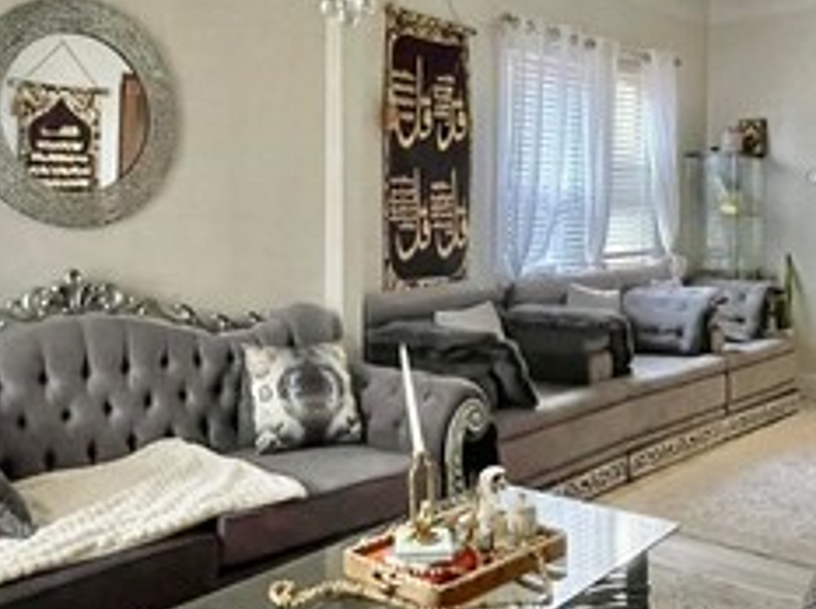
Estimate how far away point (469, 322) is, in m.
4.555
